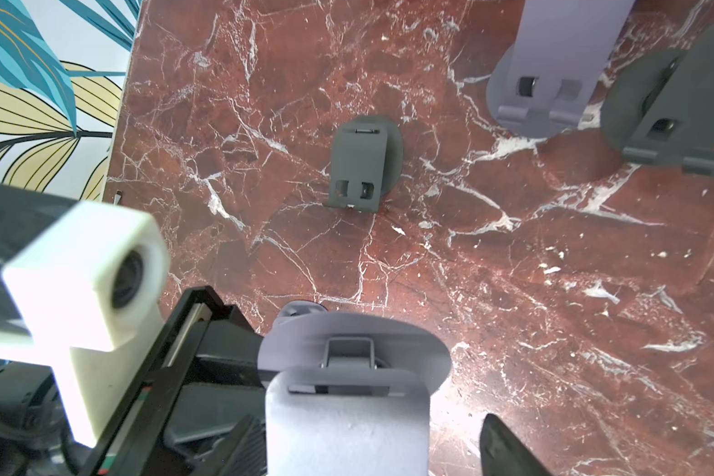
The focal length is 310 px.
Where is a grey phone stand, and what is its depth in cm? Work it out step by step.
Pixel: (549, 68)
Endpoints: (517, 34), (601, 71)
Size in the image = √((601 − 517)² + (71 − 34)²) = 92 px
Physical size ≈ 6.1 cm
Depth = focal length × physical size ÷ size in the image = 310 × 6.1 ÷ 92 = 20.6 cm
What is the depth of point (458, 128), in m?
0.297
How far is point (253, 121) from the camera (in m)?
0.381
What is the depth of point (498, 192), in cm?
28.6
